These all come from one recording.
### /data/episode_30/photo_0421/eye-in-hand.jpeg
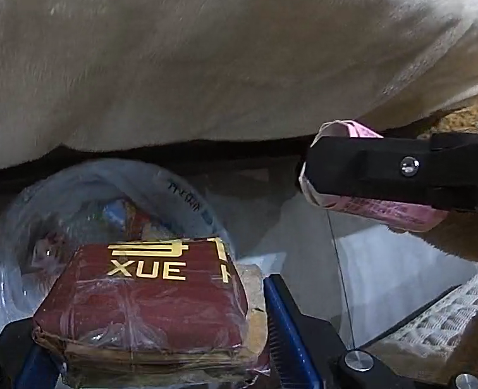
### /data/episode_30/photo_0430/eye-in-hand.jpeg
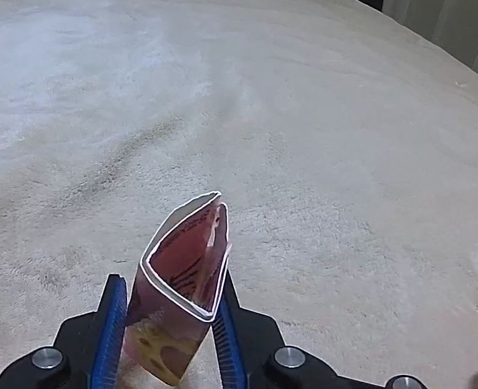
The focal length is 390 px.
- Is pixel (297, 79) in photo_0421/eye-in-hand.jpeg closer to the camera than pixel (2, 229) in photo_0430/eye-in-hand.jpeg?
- No
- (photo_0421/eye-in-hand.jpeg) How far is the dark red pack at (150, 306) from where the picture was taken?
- 91 millimetres
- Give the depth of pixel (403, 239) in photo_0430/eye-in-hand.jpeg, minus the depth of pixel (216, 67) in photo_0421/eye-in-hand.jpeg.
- 76 millimetres
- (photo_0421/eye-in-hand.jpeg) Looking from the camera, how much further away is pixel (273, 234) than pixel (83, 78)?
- 465 millimetres
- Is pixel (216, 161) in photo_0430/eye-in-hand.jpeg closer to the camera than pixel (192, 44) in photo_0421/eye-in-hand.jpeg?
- No
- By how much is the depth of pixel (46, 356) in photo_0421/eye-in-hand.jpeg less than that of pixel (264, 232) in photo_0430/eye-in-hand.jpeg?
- 141 millimetres
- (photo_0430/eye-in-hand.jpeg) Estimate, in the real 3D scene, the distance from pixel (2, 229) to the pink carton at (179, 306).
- 119 millimetres
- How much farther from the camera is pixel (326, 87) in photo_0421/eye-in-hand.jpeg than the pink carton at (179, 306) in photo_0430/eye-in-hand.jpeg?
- 118 millimetres
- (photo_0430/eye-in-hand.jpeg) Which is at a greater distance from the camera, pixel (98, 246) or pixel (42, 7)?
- Pixel (42, 7)
